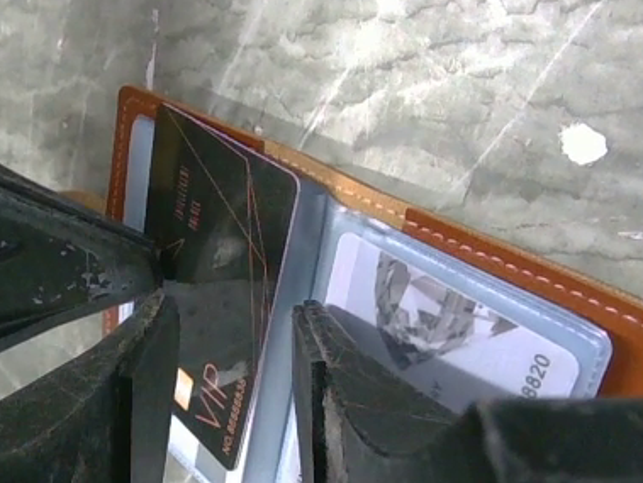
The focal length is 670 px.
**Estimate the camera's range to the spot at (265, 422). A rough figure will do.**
167 mm

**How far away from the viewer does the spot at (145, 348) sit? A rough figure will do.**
110 mm

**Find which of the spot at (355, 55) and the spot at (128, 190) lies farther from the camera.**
the spot at (128, 190)

